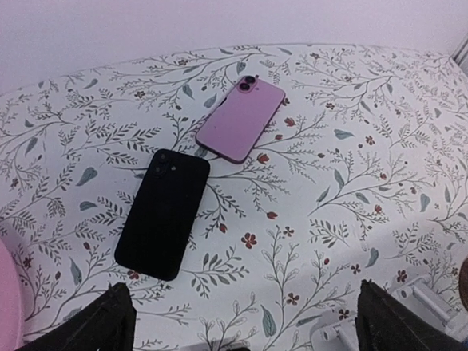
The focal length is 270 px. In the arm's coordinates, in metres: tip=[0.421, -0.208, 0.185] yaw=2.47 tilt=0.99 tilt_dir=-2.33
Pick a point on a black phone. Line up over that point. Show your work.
Black phone: pixel (156, 229)
Spot straight below the gripper: (222, 306)
Error right in the picture ≈ -0.072 m
Error up in the picture ≈ 0.077 m
Picture right, in the arm's axes = (cos(yaw), sin(yaw)) = (cos(2.47), sin(2.47)) = (-0.783, 0.622)
Picture up, in the arm's axes = (-sin(yaw), cos(yaw)) = (-0.622, -0.783)
Move = error right × picture right + error up × picture up = -0.072 × (-0.783, 0.622) + 0.077 × (-0.622, -0.783) = (0.008, -0.105) m
Goal = tip + move = (0.421, -0.208) + (0.008, -0.105) = (0.429, -0.313) m
Distance to move = √(0.008² + (-0.105)²) = 0.105 m
Lined up before the move (within 0.02 m)? 0.105 ≥ 0.02, so no
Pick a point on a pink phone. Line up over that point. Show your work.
Pink phone: pixel (233, 128)
Spot straight below the gripper: (222, 306)
Error right in the picture ≈ 0.005 m
Error up in the picture ≈ 0.215 m
Picture right, in the arm's axes = (cos(yaw), sin(yaw)) = (cos(2.47), sin(2.47)) = (-0.783, 0.622)
Picture up, in the arm's axes = (-sin(yaw), cos(yaw)) = (-0.622, -0.783)
Move = error right × picture right + error up × picture up = 0.005 × (-0.783, 0.622) + 0.215 × (-0.622, -0.783) = (-0.138, -0.165) m
Goal = tip + move = (0.421, -0.208) + (-0.138, -0.165) = (0.283, -0.373) m
Distance to move = √((-0.138)² + (-0.165)²) = 0.215 m
Lined up before the move (within 0.02 m)? 0.215 ≥ 0.02, so no
